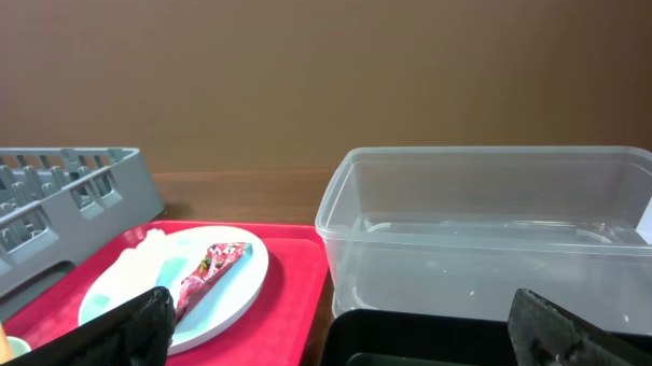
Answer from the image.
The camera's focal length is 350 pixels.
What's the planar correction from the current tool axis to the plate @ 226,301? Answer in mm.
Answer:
115 mm left; 185 mm down
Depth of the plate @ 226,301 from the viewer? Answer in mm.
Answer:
345 mm
